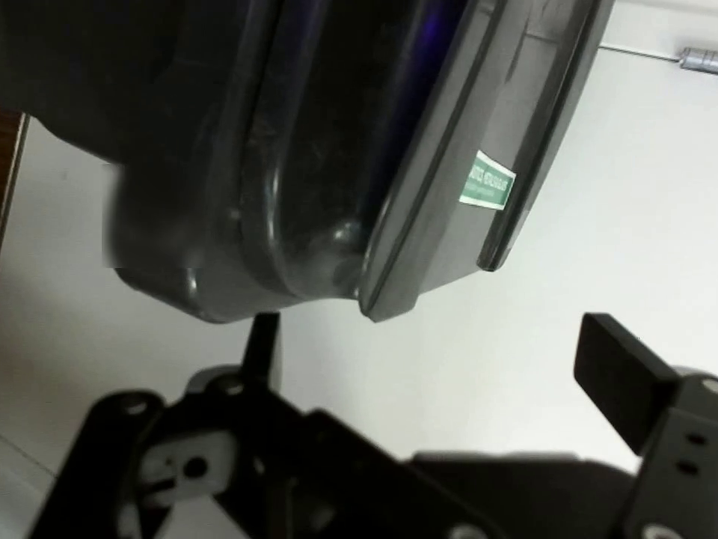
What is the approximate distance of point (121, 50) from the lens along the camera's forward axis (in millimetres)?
237

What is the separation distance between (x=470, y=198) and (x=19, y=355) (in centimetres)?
98.2

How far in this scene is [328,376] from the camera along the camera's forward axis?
778mm

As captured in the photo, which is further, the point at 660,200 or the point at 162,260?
the point at 660,200

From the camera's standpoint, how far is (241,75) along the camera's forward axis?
171 mm

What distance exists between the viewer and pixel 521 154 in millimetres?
437

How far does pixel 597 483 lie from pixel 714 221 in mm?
630

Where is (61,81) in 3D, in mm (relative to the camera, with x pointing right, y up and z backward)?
(-144, 91, -258)

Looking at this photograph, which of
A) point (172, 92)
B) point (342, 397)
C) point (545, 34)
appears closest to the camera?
point (172, 92)

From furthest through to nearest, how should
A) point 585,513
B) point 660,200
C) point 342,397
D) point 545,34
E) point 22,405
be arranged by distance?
point 22,405 → point 342,397 → point 660,200 → point 545,34 → point 585,513

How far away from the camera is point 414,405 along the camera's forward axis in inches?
29.07

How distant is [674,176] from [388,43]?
0.548m

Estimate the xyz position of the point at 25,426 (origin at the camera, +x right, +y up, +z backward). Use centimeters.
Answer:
(-62.7, -29.5, -99.5)

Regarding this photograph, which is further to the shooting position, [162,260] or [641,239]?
[641,239]

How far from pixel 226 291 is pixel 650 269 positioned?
57.3cm

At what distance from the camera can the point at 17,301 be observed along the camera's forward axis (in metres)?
0.986

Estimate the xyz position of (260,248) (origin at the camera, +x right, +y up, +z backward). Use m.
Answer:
(-0.035, 0.008, -0.195)

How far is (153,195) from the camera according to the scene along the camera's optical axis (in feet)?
0.607

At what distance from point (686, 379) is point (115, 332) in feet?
2.993

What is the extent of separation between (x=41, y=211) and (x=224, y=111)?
940 millimetres

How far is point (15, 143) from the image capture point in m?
1.073

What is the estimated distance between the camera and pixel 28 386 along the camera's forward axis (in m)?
0.986

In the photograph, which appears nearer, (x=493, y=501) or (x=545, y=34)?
(x=493, y=501)
